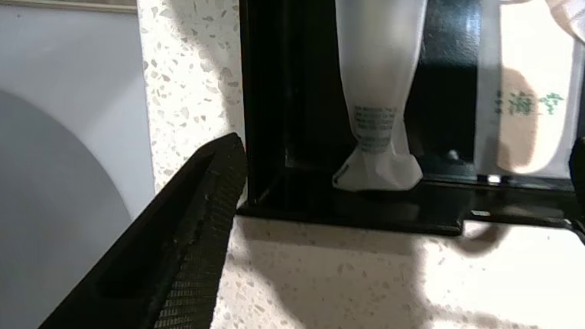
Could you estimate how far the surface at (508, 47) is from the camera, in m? 0.177 m.
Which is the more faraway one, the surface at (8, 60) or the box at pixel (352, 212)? The surface at (8, 60).
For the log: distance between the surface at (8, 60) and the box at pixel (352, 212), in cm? 48.0 cm.
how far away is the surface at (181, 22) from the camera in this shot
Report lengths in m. 0.230 m.
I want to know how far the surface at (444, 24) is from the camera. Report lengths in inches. 7.3 in.
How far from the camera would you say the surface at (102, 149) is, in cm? 54.7 cm.
